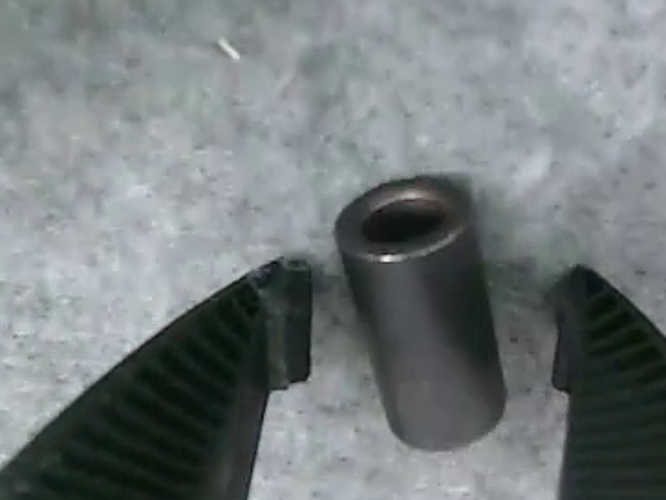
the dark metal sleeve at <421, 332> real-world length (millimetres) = 38
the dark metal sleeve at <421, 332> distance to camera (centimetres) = 10.6
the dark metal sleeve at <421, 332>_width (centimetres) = 1.8
